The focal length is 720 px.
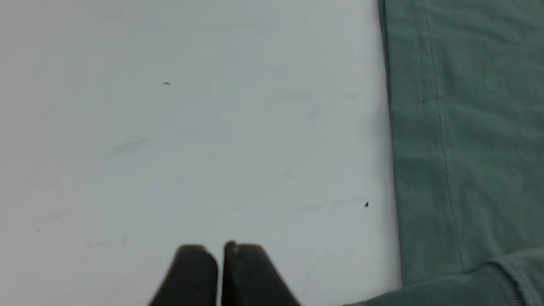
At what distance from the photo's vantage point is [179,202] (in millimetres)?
307

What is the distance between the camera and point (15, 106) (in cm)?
36.3

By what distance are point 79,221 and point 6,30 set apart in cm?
17.3

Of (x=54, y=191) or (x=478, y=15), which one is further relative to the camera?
(x=478, y=15)

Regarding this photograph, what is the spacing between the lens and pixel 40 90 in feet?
1.220

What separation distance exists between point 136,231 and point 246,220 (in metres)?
0.045

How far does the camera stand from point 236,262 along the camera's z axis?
0.354ft

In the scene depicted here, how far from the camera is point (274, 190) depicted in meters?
0.309

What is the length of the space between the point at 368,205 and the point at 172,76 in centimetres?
13.2

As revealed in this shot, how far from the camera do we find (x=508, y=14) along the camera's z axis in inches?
15.50

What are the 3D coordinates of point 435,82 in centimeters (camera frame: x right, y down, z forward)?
(7.8, -3.4, 35.5)

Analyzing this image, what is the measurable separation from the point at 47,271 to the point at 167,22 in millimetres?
181

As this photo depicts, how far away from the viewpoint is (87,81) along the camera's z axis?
37.5 cm

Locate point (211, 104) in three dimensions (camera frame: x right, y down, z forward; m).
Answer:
(-0.030, -0.024, 0.354)

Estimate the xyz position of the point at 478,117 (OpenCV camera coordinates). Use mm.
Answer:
(92, -16, 334)

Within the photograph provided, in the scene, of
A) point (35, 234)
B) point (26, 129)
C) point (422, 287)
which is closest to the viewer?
point (422, 287)

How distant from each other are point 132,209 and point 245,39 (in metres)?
0.132

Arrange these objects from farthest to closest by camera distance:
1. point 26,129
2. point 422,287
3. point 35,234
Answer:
point 26,129
point 35,234
point 422,287

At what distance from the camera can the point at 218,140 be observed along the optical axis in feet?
1.098

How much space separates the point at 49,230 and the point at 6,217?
0.075ft

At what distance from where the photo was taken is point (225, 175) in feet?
1.039

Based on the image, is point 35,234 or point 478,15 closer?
point 35,234
